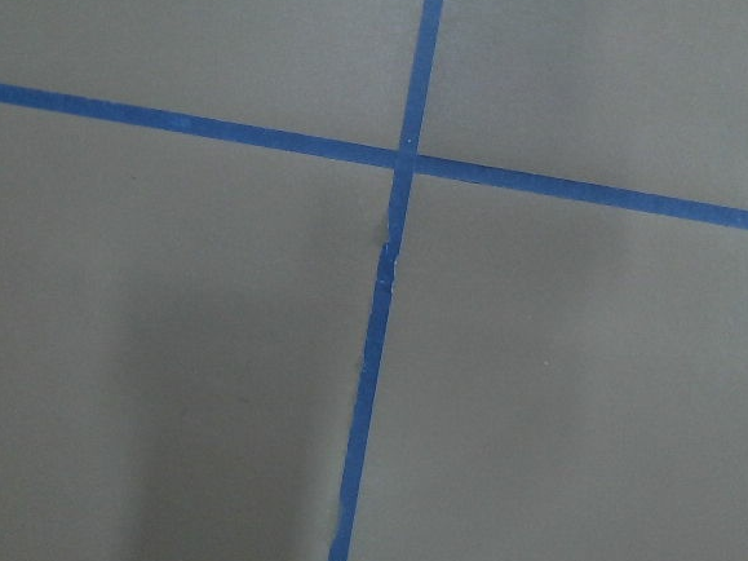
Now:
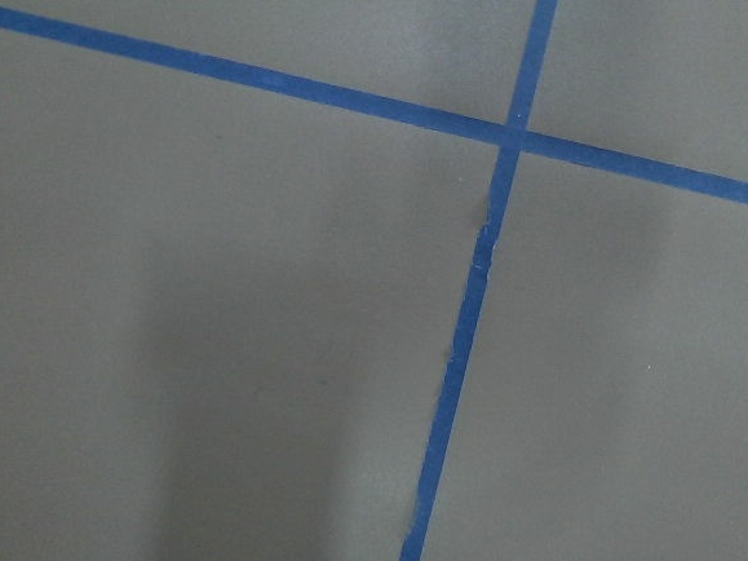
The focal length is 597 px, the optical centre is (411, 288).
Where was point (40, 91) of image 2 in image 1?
out of view
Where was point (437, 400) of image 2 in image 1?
[352, 409]
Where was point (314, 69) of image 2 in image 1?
[218, 110]
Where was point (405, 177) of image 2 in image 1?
[308, 204]
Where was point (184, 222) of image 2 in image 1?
[103, 259]
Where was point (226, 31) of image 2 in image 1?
[134, 80]
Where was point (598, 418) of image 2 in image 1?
[504, 415]
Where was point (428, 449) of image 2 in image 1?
[347, 456]
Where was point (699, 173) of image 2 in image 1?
[579, 183]
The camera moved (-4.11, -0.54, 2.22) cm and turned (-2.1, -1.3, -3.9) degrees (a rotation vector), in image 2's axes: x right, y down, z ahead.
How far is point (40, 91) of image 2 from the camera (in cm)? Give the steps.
Match in image 1: out of view, so can't triangulate
Estimated depth: about 29.5 cm
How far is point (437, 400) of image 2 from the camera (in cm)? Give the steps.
Match in image 1: (352, 409)
Lens distortion: small
Corrected for the turn = (352, 409) rotated by (2.1, 1.3, 3.9) degrees = (359, 382)
Parallax in x = 359 - 437 = -78 px
Pixels from centre = 359 - 411 = -52 px
Depth = (focal length * move right - pixels from centre * move ahead) / parallax = (597 * (-4.11) - (-52) * 2.22) / (-78) = (-2453.67 - (-115.44)) / (-78) = -2338.23 / (-78) = 30.0 cm
